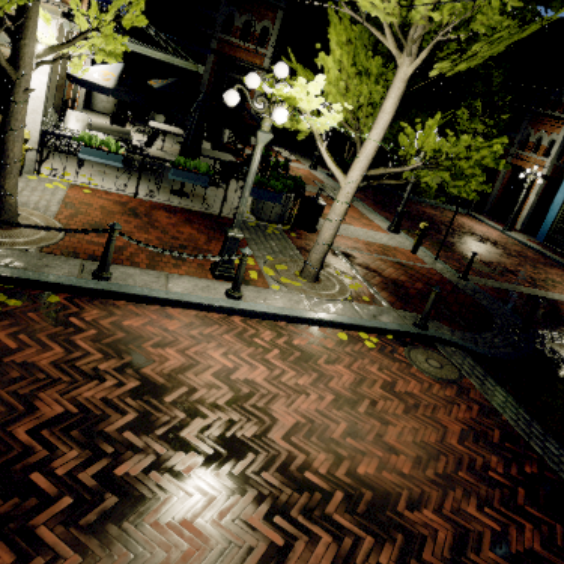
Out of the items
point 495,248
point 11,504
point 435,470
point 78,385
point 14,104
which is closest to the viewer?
point 11,504

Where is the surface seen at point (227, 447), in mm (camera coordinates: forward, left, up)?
(5102, 536, -1671)

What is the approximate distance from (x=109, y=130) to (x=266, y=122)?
7271 millimetres

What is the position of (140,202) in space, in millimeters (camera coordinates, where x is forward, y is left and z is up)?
(10983, 3174, 1836)

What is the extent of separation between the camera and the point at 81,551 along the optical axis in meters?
3.76

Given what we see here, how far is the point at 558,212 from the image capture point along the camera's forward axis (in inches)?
968

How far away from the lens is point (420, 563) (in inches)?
177

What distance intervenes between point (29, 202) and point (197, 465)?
653cm

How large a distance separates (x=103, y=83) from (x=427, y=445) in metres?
11.0

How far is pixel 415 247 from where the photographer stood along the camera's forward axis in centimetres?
1420

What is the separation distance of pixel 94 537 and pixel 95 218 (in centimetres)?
660

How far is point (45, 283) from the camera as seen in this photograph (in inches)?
263

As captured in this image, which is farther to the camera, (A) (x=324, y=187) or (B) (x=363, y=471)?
(A) (x=324, y=187)

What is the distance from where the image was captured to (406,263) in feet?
42.9

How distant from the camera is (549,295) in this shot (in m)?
15.3

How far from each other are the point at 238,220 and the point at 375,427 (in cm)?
398

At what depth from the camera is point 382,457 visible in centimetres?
565

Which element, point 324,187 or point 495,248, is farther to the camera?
point 495,248

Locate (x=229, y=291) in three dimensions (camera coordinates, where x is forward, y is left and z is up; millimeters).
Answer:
(7884, 830, -124)

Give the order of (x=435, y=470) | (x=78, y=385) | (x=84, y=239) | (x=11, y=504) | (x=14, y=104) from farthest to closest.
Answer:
(x=84, y=239) → (x=14, y=104) → (x=435, y=470) → (x=78, y=385) → (x=11, y=504)

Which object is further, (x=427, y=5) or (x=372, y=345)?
(x=372, y=345)

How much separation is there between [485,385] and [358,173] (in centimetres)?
422

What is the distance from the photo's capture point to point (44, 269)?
6.94 meters
